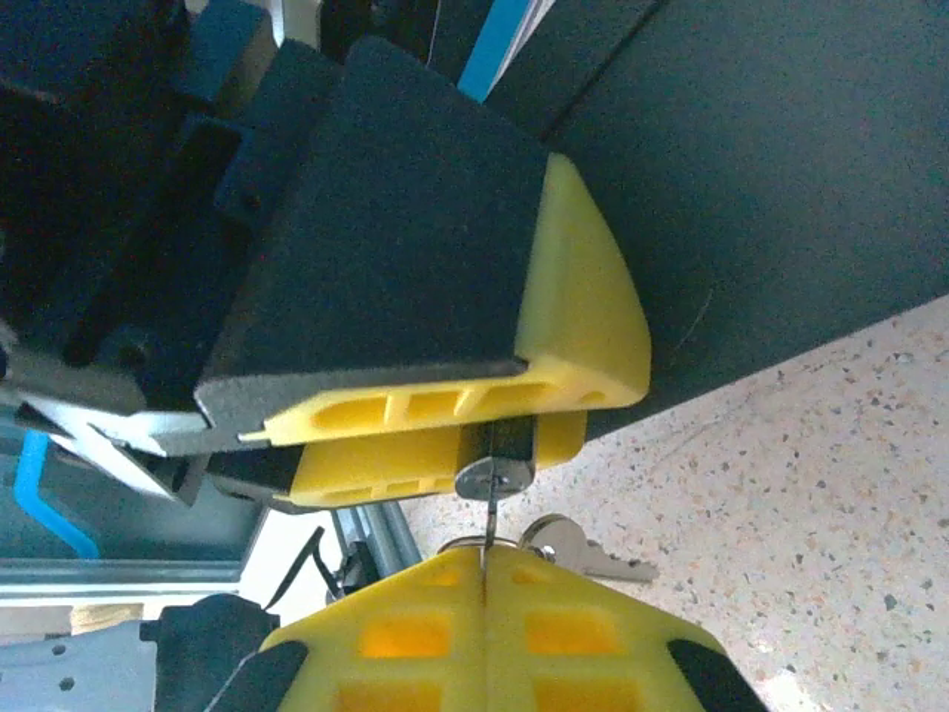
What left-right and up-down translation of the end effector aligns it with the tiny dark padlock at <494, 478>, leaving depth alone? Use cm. right: 0.2; up: 0.7
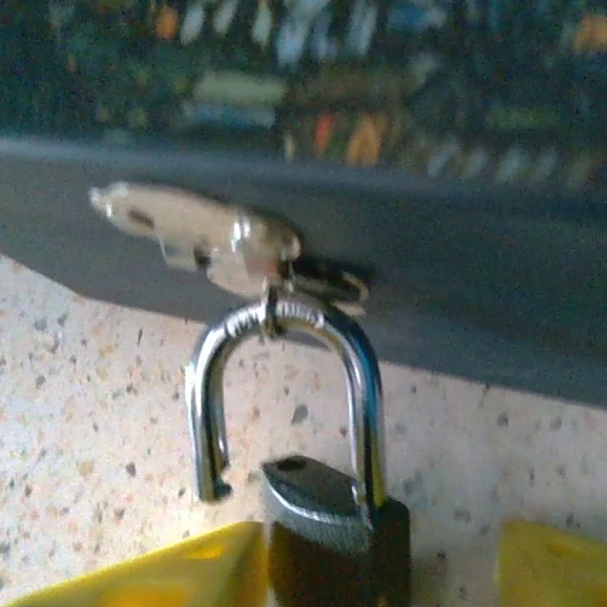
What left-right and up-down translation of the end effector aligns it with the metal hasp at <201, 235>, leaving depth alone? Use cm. left: 2.2; up: 5.4
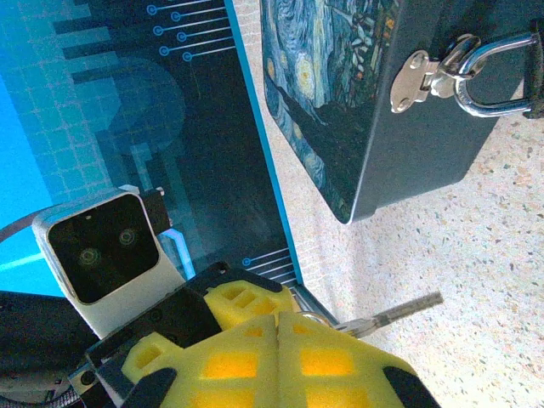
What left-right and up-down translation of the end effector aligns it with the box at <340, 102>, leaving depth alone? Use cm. right: 2.7; up: 5.0
